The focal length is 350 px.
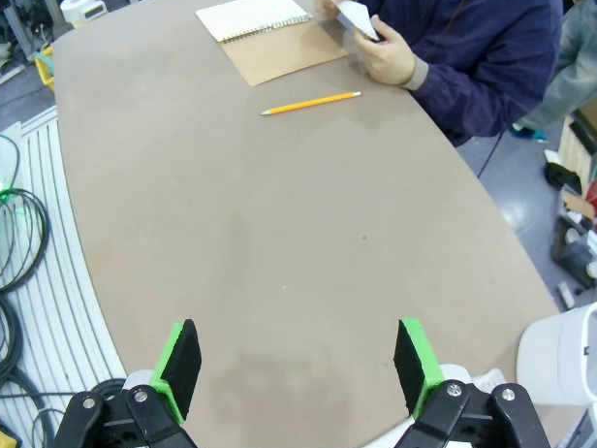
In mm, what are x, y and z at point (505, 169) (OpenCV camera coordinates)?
(1123, -303, 1675)

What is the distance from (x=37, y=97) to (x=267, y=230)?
77.81 inches

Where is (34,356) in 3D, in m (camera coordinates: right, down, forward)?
(-0.492, 0.242, 0.489)

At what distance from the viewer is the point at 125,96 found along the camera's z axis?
0.544m

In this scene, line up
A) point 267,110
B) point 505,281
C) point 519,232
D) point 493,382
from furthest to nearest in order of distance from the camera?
point 519,232 → point 267,110 → point 505,281 → point 493,382

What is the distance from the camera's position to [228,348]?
1.325 feet

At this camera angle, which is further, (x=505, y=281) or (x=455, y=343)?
(x=505, y=281)

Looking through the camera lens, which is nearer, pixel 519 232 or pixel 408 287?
pixel 408 287

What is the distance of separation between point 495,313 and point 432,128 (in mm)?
325

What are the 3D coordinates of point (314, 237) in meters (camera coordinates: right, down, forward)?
(0.021, 0.017, 0.471)

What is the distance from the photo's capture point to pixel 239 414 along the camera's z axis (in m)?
0.374

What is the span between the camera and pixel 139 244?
0.444 meters

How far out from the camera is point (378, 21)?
0.535 m

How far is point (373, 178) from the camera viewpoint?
51.6 cm

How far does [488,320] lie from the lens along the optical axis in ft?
1.453

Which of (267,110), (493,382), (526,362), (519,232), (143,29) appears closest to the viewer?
(493,382)

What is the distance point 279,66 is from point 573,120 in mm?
2404

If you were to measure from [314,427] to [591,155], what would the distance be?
2.590 m

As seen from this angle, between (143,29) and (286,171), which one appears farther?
(143,29)

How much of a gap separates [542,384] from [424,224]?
290mm

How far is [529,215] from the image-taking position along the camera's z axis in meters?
1.582

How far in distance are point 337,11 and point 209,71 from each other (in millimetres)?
284

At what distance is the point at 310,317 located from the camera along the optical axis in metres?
0.428
